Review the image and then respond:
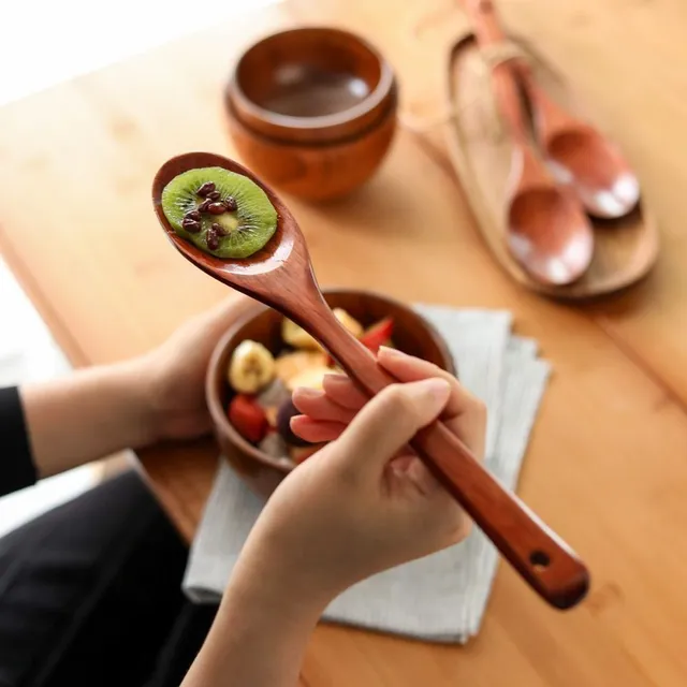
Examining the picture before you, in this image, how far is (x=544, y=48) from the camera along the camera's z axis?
0.78 meters

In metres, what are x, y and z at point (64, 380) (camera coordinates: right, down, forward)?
(-0.19, 0.03, 0.58)

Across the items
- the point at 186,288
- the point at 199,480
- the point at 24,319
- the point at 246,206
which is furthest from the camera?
the point at 24,319

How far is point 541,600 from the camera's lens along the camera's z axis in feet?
1.55

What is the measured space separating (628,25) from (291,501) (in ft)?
1.99

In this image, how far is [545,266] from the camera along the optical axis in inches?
24.0

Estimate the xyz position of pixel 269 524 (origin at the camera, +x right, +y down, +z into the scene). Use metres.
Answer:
(-0.04, 0.09, 0.42)

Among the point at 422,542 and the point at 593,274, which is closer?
the point at 422,542

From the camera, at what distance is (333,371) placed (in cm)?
52

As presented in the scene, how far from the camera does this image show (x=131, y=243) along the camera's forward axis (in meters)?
0.65

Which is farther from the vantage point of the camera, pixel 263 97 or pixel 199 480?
pixel 263 97

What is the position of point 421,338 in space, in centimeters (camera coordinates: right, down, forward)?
(5, 0, 51)

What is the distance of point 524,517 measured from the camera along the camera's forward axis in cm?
33

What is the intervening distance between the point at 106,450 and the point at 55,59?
2.53ft

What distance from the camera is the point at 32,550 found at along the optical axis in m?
0.67

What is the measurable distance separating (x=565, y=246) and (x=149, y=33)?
2.48ft

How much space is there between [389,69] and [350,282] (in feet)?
0.53

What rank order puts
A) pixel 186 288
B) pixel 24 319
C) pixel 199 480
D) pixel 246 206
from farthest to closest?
pixel 24 319
pixel 186 288
pixel 199 480
pixel 246 206

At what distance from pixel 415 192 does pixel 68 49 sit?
2.33 ft

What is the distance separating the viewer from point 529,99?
0.70m

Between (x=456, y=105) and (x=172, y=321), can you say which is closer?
(x=172, y=321)

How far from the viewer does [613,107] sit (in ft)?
2.38

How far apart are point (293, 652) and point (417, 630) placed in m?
0.07
